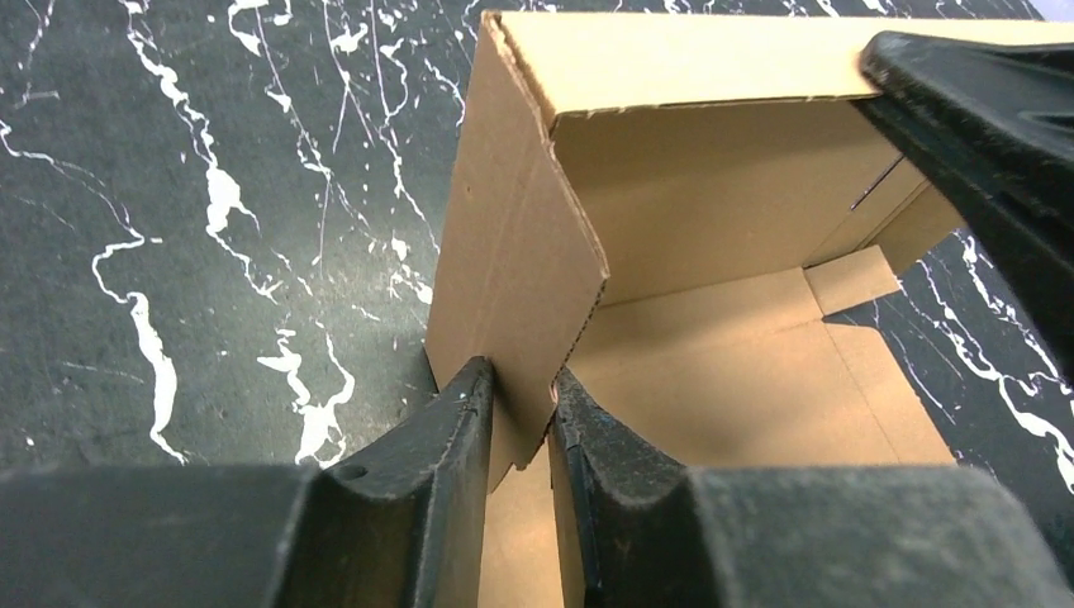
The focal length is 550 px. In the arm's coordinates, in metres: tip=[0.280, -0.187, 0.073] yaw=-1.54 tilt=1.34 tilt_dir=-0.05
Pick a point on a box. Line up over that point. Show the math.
Box: at (688, 208)
Going straight down, the gripper lands at: (469, 425)
Gap right in the picture: about 0.061 m
Gap up in the picture: about 0.067 m
Picture right, in the arm's axes = (cos(yaw), sin(yaw)) = (cos(-1.54), sin(-1.54)) = (0.031, -1.000)
Picture up, in the arm's axes = (-sin(yaw), cos(yaw)) = (1.000, 0.031)
Move = gap right * picture right + gap up * picture up = 0.061 * (0.031, -1.000) + 0.067 * (1.000, 0.031) = (0.069, -0.059) m
Target = tip + move = (0.280, -0.187) + (0.069, -0.059) = (0.349, -0.246) m
Distance to move = sqrt(0.069^2 + (-0.059)^2) = 0.091 m
Lined up before the move (within 0.02 m)? 0.091 >= 0.02, so no
